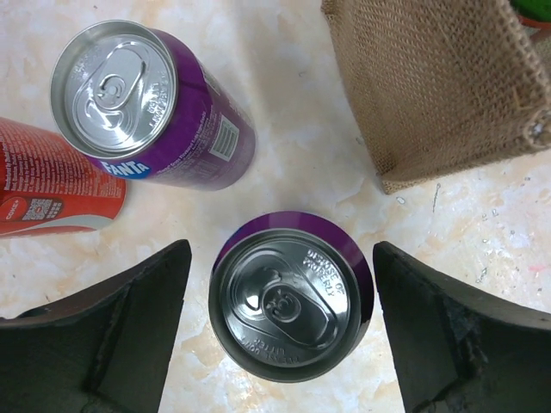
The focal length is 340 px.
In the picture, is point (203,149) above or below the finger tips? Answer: Above.
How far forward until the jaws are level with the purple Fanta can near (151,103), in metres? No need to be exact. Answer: 0.03 m.
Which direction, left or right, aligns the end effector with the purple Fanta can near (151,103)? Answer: Left.
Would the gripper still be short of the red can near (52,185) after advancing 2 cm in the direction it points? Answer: Yes.
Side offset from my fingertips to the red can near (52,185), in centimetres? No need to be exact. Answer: Left by 12 cm.
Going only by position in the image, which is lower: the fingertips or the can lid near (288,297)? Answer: The can lid near (288,297).
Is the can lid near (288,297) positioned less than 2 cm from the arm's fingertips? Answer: No.
